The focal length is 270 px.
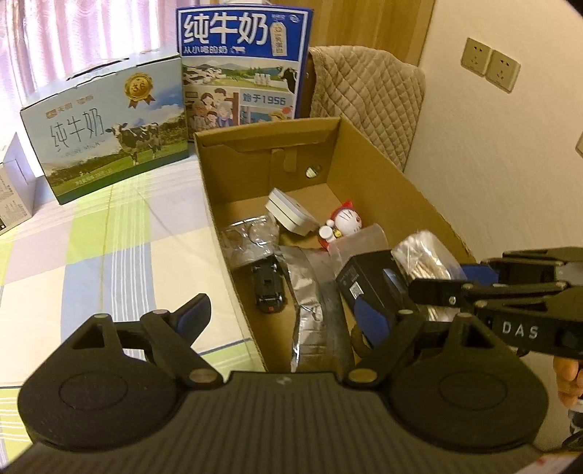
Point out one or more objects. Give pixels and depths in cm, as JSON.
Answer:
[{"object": "silver foil bag", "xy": [310, 291], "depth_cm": 26.5}, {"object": "white square case", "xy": [291, 215], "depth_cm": 33.4}, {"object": "black carton", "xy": [368, 284], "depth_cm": 27.0}, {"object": "open cardboard box", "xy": [383, 164], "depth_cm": 31.4}, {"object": "black toy car", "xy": [269, 287], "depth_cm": 30.3}]

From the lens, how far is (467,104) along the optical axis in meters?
0.557

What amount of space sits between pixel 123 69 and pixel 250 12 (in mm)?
211

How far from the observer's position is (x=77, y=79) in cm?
27.9

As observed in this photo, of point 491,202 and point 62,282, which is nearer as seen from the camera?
point 62,282

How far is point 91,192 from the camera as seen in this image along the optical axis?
39.8cm

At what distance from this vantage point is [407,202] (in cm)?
29.1

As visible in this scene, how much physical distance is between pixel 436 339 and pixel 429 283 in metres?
0.091

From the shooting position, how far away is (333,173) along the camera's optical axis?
434 mm

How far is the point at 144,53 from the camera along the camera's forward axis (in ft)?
1.137

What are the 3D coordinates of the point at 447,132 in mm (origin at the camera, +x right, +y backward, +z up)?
(474, -654, 293)

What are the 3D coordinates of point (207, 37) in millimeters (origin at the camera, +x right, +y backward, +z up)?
(-127, -350, 322)

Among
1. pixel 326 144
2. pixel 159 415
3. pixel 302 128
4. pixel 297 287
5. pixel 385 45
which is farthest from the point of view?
pixel 385 45

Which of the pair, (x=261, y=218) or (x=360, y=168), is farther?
(x=360, y=168)

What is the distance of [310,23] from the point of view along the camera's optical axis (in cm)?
32.4

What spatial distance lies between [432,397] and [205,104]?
0.518 meters

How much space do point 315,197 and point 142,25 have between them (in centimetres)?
116.6

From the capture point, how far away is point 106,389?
1.83 inches
